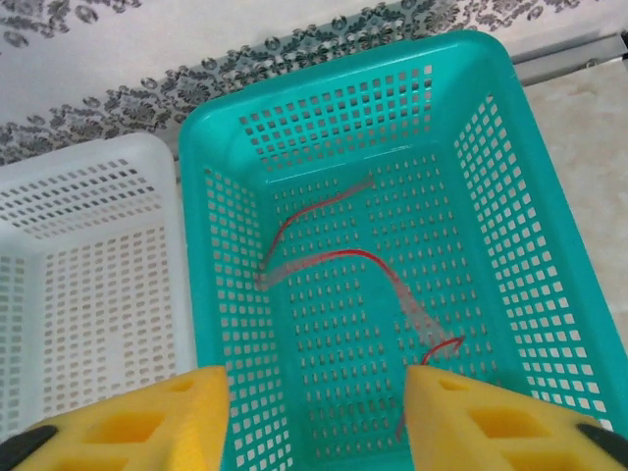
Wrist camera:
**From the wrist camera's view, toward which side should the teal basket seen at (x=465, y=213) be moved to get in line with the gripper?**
left

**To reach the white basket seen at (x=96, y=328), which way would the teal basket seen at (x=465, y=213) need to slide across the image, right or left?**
left

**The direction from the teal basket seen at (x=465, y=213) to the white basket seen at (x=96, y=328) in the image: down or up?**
down

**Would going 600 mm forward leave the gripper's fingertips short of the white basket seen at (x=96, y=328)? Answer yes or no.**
No

